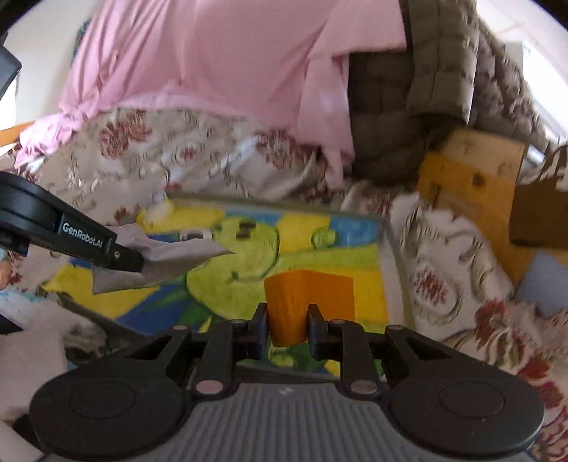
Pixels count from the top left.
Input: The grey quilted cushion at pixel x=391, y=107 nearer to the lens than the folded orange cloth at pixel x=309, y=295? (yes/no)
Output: no
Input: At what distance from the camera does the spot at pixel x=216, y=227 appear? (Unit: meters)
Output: Close to 0.358 meters.
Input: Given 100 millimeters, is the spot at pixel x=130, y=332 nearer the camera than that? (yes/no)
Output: no
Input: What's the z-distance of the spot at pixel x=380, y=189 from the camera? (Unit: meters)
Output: Estimated at 0.515 meters.
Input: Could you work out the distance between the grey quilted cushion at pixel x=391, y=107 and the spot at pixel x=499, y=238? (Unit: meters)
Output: Roughly 0.382 meters.
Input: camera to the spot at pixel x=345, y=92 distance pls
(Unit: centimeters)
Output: Around 51.7 centimeters.
